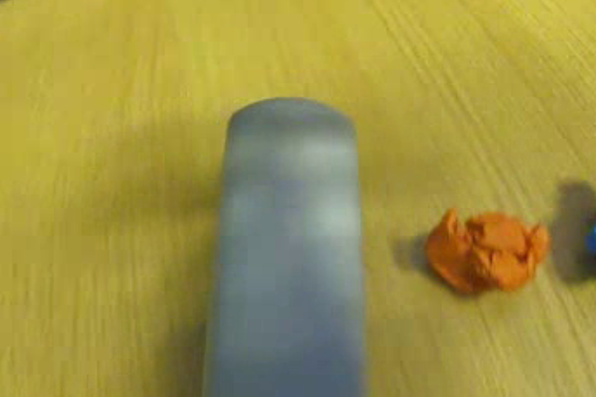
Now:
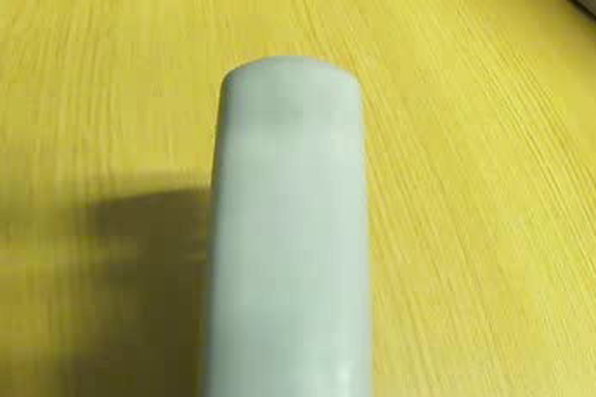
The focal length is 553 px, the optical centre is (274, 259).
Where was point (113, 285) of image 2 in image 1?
out of view
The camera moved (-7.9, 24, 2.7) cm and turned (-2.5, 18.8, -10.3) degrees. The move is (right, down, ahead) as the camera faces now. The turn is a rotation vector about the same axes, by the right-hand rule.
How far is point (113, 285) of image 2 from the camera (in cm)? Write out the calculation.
Same point in image 1: out of view, so can't triangulate
Depth: about 21.1 cm
